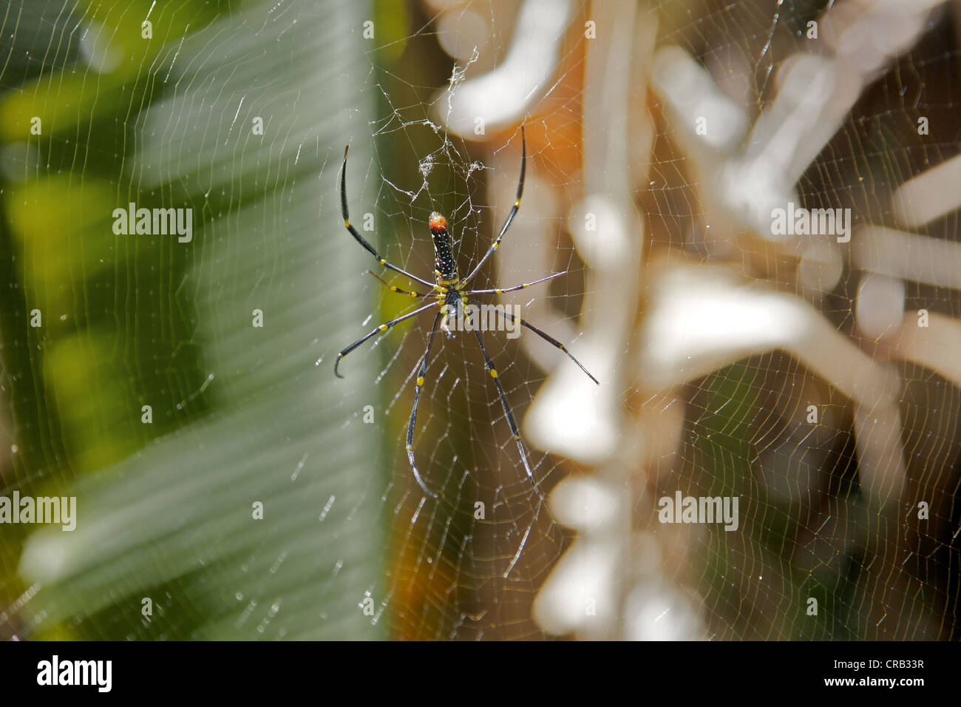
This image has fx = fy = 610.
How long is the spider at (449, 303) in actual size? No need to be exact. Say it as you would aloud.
one hundred forty-five millimetres

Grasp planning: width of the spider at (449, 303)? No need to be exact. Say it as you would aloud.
ninety-one millimetres

